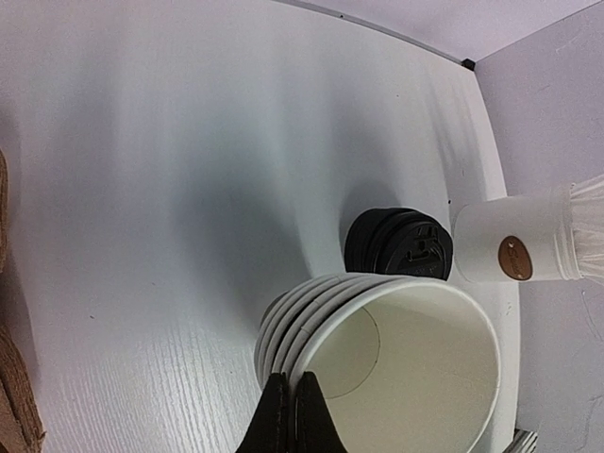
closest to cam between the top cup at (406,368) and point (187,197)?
The top cup at (406,368).

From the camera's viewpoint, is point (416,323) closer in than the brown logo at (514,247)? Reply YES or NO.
YES.

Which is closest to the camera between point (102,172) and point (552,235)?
Point (102,172).

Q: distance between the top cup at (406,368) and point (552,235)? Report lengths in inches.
Around 9.1 in.

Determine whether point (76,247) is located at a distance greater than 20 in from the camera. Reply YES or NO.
NO.

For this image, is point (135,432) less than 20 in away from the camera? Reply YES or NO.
YES.

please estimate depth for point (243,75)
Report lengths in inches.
Around 10.4 in.

